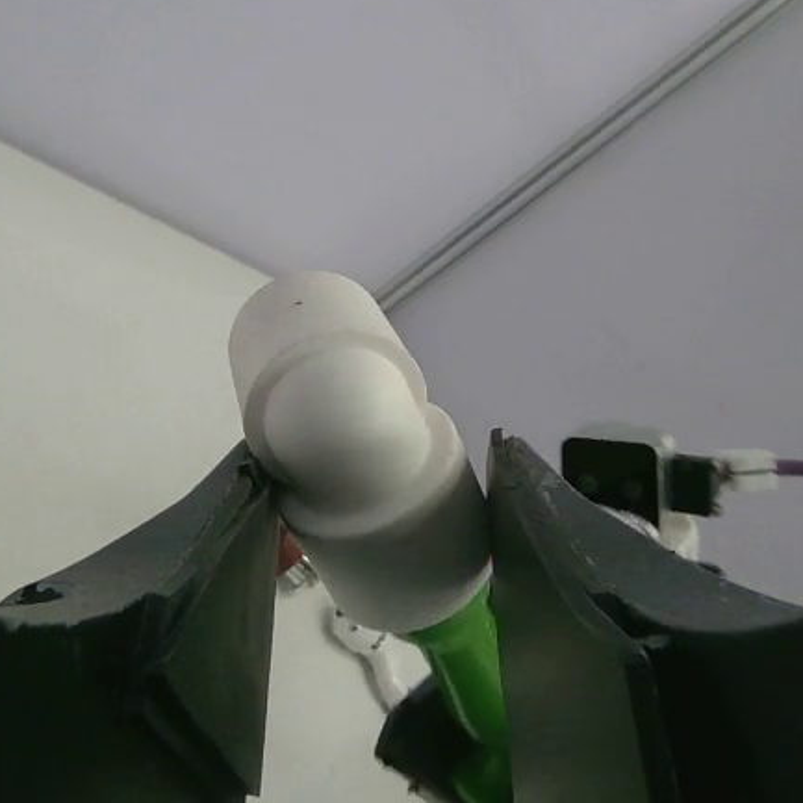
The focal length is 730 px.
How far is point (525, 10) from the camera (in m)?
0.71
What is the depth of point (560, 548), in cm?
8.9
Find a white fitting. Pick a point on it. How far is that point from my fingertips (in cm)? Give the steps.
Where the fingertips would meet: at (389, 453), depth: about 14.9 cm
White fitting: at (382, 497), depth: about 11.4 cm
Ahead = object depth - fingertip depth = 11.4 - 14.9 = -3.5 cm
Right of the fingertips: about -0.1 cm
Down from the fingertips: about 0.3 cm
Total distance = sqrt(ahead^2 + right^2 + down^2) = sqrt((-3.5)^2 + (-0.1)^2 + 0.3^2) = 3.5 cm
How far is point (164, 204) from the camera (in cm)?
73.0
